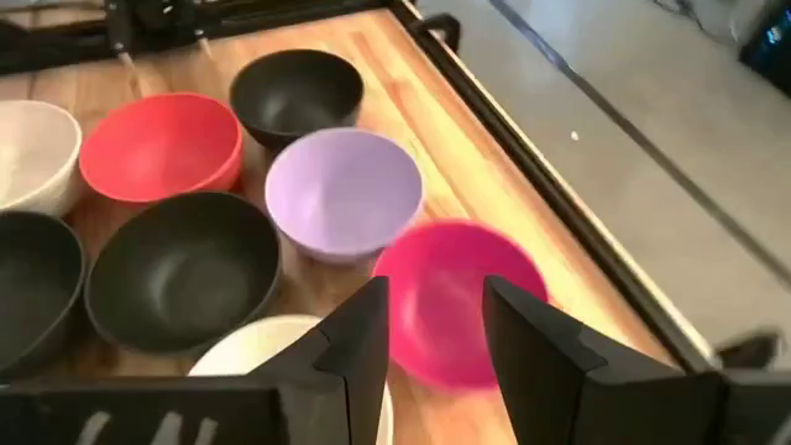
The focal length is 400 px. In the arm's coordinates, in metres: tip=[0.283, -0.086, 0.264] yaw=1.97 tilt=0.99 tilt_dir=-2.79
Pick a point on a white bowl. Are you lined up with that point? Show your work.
White bowl: pixel (265, 338)
Spot straight below the gripper: (392, 439)
Offset right in the picture ≈ -0.103 m
Offset up in the picture ≈ 0.060 m
Picture right, in the arm's axes = (cos(yaw), sin(yaw)) = (cos(1.97), sin(1.97)) = (-0.389, 0.921)
Picture up, in the arm's axes = (-sin(yaw), cos(yaw)) = (-0.921, -0.389)
Move = offset right · picture right + offset up · picture up = -0.103 · (-0.389, 0.921) + 0.060 · (-0.921, -0.389) = (-0.015, -0.118) m
New position = tip + move = (0.283, -0.086) + (-0.015, -0.118) = (0.268, -0.204) m
Length of the move = √((-0.015)² + (-0.118)²) = 0.119 m
Lined up (within 0.02 m)? 0.119 ≥ 0.02, so no
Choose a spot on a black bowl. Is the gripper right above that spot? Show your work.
Black bowl: pixel (182, 279)
Spot straight below the gripper: (392, 439)
Offset right in the picture ≈ -0.203 m
Offset up in the picture ≈ 0.127 m
Picture right, in the arm's axes = (cos(yaw), sin(yaw)) = (cos(1.97), sin(1.97)) = (-0.389, 0.921)
Picture up, in the arm's axes = (-sin(yaw), cos(yaw)) = (-0.921, -0.389)
Move = offset right · picture right + offset up · picture up = -0.203 · (-0.389, 0.921) + 0.127 · (-0.921, -0.389) = (-0.038, -0.236) m
New position = tip + move = (0.283, -0.086) + (-0.038, -0.236) = (0.245, -0.322) m
Length of the move = √((-0.038)² + (-0.236)²) = 0.239 m
Lined up (within 0.02 m)? 0.239 ≥ 0.02, so no
